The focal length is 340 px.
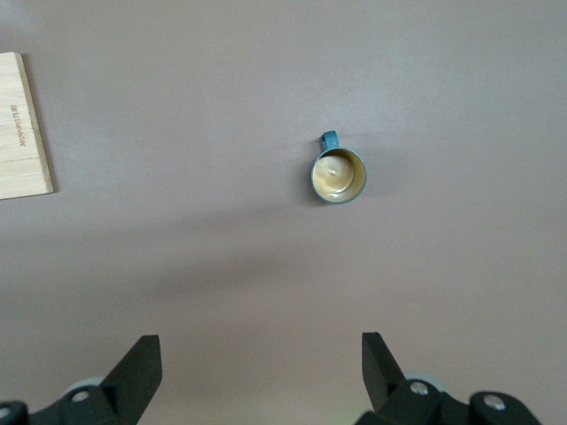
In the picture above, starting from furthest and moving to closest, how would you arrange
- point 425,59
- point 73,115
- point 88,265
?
point 88,265
point 73,115
point 425,59

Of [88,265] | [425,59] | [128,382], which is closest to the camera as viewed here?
[128,382]

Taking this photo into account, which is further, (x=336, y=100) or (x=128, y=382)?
(x=336, y=100)

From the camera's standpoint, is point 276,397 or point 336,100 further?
point 276,397

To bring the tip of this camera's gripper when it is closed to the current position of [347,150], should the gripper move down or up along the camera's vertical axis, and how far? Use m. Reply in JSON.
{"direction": "up", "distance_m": 0.156}

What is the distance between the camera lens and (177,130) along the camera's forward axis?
58.8 cm

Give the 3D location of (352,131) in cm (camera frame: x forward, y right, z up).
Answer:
(57.4, 11.1, 13.8)

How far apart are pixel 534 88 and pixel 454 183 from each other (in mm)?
193

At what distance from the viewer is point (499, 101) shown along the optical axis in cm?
55.4

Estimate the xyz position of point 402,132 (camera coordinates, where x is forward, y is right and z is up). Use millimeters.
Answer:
(570, 195, 136)

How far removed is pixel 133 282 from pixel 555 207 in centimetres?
75.8

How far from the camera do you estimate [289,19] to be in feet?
1.804

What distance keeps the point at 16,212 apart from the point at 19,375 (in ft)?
1.096

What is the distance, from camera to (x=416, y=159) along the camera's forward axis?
0.576 meters

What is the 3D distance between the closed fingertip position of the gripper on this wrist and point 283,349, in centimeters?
51.9

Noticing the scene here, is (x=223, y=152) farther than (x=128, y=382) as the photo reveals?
Yes

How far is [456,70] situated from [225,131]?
0.392 m

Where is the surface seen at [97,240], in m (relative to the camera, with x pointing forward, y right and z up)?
(0.627, -0.346, -0.049)

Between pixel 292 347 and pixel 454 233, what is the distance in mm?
359

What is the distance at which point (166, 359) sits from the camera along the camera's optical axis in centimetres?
66.0

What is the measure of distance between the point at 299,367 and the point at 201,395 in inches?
8.02

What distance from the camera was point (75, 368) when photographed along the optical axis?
67.3cm

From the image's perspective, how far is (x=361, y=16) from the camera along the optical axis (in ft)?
1.783

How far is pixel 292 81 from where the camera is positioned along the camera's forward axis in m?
0.565

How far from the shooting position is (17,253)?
64.0 centimetres

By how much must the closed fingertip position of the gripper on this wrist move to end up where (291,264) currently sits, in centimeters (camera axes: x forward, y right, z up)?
(45.3, 2.2, -3.1)

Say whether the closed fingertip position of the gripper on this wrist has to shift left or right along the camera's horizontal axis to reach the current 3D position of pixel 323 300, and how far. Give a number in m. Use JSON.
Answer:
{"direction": "right", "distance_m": 0.080}
